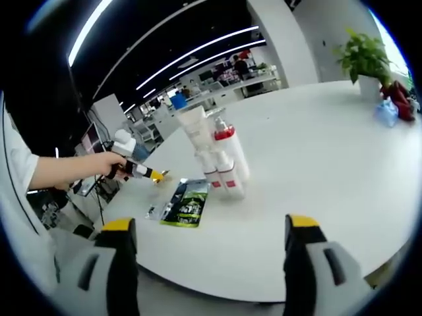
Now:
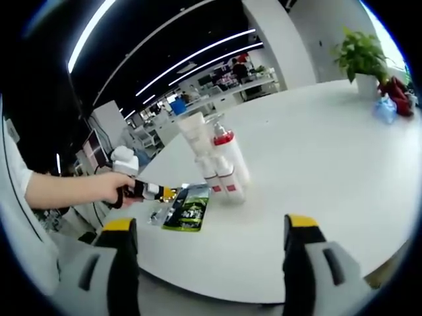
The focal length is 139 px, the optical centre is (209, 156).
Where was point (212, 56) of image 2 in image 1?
[214, 51]
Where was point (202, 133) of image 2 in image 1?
[203, 128]
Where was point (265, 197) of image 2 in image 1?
[264, 194]
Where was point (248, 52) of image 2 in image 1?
[251, 49]
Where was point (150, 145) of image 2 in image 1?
[149, 139]
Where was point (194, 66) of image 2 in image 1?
[196, 61]
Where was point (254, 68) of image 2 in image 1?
[255, 65]
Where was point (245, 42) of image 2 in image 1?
[248, 39]
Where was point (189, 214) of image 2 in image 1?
[187, 210]
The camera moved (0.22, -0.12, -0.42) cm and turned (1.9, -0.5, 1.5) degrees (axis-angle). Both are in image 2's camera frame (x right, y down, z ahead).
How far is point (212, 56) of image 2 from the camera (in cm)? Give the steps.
In image 1: (214, 51)
Lens distortion: too large to triangulate
Depth by eye ≈ 448.2 cm
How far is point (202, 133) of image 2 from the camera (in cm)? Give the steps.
In image 1: (203, 128)
Lens distortion: small
Corrected for the turn = (203, 128) rotated by (-1.9, 0.5, -1.5) degrees = (204, 133)
Parallax in x = 204 − 202 = 2 px, too small to triangulate
Depth by eye ≈ 26.4 cm
